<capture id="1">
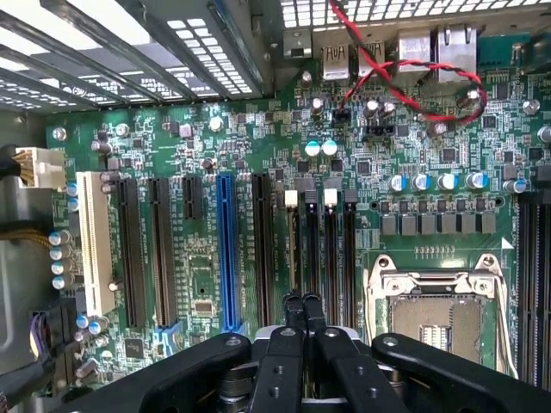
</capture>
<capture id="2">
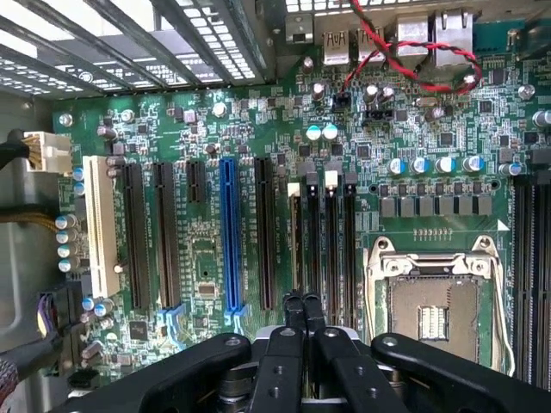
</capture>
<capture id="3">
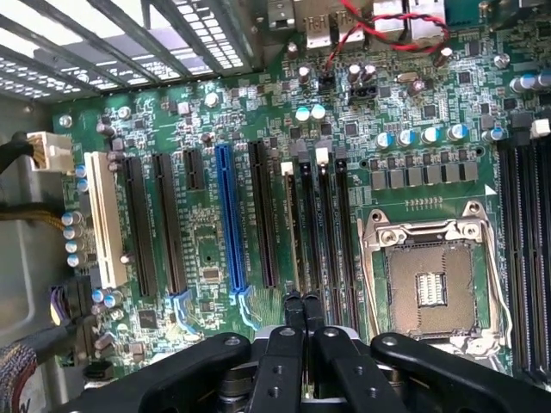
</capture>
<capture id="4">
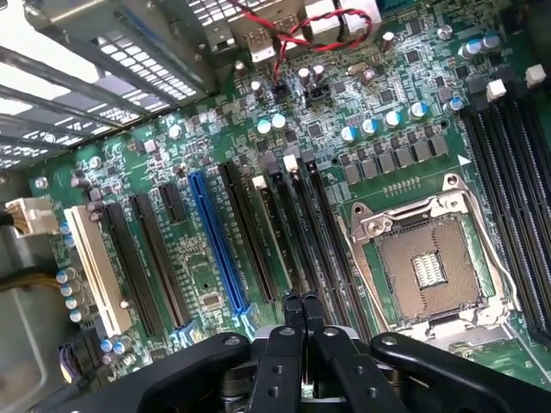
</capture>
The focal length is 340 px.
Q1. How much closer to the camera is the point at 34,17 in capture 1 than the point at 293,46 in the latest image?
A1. 9 centimeters.

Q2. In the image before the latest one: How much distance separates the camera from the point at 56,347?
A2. About 17 centimeters.

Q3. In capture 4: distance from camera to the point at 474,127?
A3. About 19 centimeters.

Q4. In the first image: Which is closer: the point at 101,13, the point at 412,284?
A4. The point at 101,13.

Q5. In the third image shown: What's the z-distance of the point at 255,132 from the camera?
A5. About 21 centimeters.

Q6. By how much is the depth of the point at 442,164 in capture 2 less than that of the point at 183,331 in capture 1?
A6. 3 centimeters.

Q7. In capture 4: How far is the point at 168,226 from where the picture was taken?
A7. About 22 centimeters.

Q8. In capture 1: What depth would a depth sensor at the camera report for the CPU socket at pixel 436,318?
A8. About 19 centimeters.

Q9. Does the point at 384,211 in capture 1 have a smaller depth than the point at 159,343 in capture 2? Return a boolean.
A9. True

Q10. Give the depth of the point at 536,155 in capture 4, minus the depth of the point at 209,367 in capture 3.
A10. 10 centimeters.

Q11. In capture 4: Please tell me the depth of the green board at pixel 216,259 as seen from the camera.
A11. About 21 centimeters.

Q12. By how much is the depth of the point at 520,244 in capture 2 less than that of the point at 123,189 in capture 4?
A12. 4 centimeters.

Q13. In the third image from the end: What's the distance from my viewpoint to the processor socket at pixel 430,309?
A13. About 20 centimeters.

